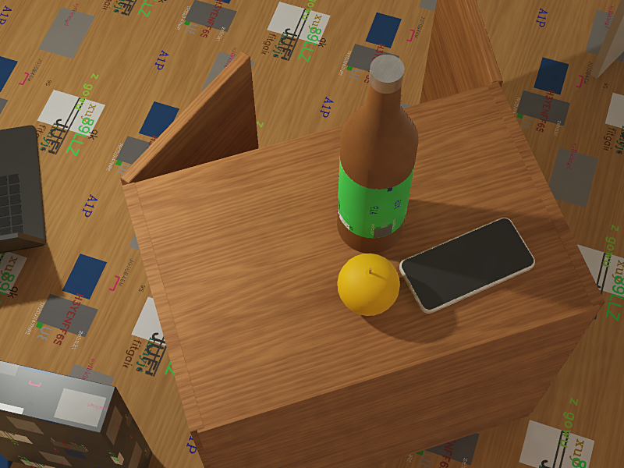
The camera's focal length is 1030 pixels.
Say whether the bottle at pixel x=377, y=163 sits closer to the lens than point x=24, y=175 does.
yep
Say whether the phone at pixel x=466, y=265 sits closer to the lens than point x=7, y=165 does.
yep
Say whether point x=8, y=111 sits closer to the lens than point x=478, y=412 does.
nope
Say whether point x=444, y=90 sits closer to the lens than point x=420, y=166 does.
nope
